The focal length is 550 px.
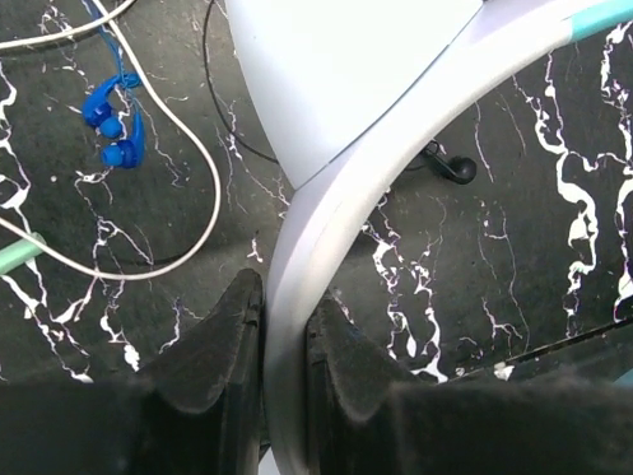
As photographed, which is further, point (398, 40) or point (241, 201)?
point (241, 201)

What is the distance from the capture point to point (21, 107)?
0.294 m

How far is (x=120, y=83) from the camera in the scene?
0.301 m

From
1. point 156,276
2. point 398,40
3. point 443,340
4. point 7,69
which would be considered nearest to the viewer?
point 398,40

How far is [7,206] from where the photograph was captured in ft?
1.001

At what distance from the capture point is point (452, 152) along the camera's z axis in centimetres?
35.4

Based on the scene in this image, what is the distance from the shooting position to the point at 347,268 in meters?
0.357

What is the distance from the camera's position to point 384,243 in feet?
1.177

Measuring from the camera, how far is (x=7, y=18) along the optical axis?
0.927 ft

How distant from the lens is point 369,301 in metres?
0.366

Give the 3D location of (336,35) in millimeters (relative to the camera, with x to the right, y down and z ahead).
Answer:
(4, -37, 100)

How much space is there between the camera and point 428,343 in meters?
0.383

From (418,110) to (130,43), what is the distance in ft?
0.822

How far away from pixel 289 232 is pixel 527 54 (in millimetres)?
53

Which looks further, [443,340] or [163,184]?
[443,340]

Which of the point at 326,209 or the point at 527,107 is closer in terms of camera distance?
the point at 326,209

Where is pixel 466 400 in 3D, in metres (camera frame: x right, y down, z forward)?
(0.009, 0.010, 0.034)

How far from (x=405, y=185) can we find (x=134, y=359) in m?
0.203

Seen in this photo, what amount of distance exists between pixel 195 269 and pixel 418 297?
0.148 meters

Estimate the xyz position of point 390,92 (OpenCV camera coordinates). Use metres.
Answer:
(0.013, -0.026, 0.099)

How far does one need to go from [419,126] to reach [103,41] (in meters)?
0.256

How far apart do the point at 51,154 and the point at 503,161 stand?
0.912ft

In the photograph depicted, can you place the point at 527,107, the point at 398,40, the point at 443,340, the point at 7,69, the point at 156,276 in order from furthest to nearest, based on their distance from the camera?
the point at 443,340 → the point at 527,107 → the point at 156,276 → the point at 7,69 → the point at 398,40
